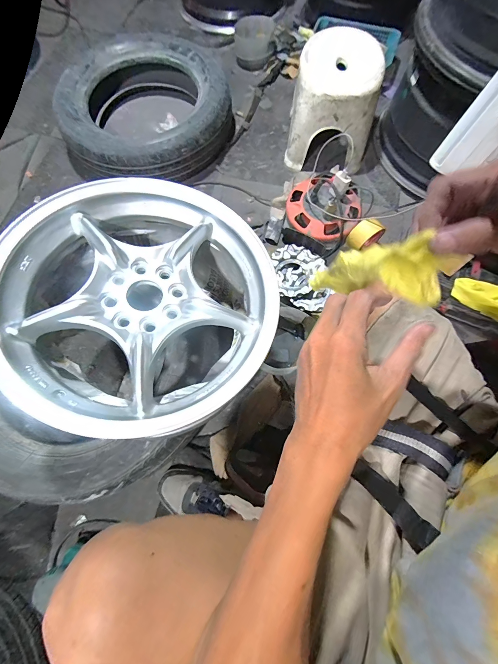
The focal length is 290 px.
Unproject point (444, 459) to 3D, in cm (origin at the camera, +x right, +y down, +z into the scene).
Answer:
(22.3, 14.6, 32.7)

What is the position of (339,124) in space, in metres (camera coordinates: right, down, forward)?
(0.246, -0.560, 0.770)

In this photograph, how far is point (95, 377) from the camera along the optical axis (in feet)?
2.303

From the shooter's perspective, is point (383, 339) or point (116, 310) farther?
point (383, 339)

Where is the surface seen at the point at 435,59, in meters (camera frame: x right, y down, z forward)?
(0.424, -0.619, 0.648)

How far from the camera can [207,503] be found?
1.863ft

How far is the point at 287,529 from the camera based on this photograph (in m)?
0.197

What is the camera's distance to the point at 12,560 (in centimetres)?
61.2

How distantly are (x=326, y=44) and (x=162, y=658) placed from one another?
1.140 m

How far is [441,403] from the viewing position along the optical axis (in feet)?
1.278

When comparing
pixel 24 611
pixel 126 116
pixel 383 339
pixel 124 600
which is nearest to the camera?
pixel 124 600

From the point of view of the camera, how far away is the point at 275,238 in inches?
32.64

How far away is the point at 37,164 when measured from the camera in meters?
0.943

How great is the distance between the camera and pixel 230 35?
1021mm

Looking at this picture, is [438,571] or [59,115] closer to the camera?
[438,571]

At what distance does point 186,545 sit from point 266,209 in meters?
0.835

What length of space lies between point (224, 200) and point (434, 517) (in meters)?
0.896

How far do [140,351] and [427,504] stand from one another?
0.385 m

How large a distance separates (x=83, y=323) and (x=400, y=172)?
38.17 inches

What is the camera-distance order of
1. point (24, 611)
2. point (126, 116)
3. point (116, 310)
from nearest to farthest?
point (116, 310) < point (24, 611) < point (126, 116)

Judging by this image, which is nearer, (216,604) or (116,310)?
(216,604)

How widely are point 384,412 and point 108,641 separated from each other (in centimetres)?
24.6

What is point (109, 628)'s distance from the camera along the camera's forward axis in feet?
0.626
